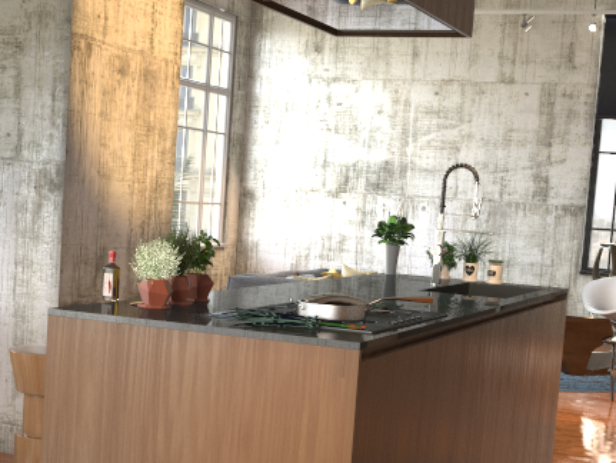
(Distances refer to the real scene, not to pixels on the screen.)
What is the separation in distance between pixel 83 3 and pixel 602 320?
6365 millimetres

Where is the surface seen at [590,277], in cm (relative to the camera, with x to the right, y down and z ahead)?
(387, 65, 1766)

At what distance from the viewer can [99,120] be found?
8.10 metres

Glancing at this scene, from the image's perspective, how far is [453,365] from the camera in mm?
5613

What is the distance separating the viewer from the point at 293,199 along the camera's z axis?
1920cm

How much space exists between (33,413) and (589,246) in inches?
518

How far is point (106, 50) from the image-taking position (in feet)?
26.7

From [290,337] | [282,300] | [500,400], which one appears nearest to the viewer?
[290,337]

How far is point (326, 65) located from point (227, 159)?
79.1 inches

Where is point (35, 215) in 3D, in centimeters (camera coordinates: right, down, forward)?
(-170, -10, 783)

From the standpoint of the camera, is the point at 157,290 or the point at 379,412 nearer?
the point at 379,412

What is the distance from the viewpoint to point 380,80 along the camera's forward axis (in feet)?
61.4

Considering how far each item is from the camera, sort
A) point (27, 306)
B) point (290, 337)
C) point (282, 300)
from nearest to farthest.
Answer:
point (290, 337), point (282, 300), point (27, 306)

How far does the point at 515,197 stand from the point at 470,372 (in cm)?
1232

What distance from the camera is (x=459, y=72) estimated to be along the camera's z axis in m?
18.3

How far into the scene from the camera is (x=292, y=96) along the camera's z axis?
1921 cm

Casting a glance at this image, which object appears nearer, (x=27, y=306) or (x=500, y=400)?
(x=500, y=400)

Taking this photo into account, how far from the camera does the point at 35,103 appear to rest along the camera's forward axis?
308 inches

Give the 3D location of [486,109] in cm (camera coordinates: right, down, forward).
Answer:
(250, -170, 1819)

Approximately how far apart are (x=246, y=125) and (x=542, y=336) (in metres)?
12.2

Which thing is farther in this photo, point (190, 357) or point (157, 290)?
point (157, 290)

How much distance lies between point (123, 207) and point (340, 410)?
174 inches

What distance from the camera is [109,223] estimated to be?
831cm
